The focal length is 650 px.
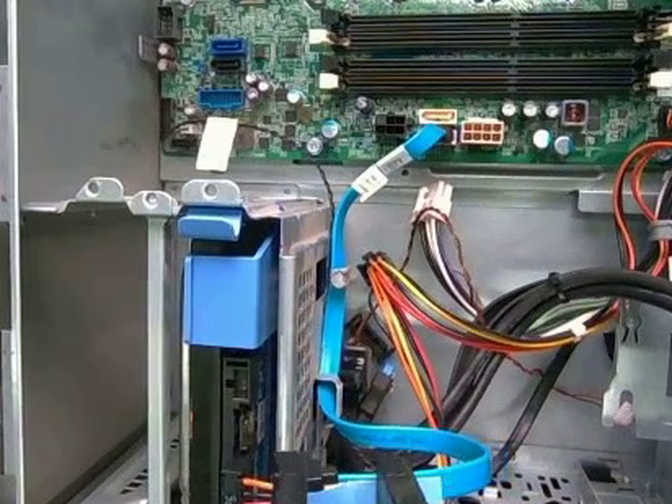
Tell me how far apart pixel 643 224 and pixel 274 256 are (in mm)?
191

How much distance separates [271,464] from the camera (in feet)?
0.659

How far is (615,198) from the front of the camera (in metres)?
0.287

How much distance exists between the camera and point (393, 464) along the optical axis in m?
0.153

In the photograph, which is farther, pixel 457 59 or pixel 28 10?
pixel 457 59

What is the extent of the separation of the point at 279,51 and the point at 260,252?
162 mm

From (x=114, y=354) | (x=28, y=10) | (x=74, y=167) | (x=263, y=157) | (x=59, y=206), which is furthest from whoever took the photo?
(x=263, y=157)

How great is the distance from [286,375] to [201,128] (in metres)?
0.169

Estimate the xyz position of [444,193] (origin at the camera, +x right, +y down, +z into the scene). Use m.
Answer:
(0.051, -0.028, 0.311)

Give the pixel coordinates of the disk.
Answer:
[229,300]

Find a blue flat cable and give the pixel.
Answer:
(406, 437)

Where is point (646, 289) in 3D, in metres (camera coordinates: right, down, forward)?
(0.112, 0.013, 0.240)

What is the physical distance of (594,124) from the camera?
297mm

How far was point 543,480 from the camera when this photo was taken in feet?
1.046

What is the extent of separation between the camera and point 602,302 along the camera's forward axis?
27.9 cm

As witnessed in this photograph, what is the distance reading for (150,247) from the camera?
188mm

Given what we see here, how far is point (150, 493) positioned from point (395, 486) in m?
0.094

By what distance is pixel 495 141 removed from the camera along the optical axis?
296mm

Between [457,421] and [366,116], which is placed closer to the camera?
[457,421]
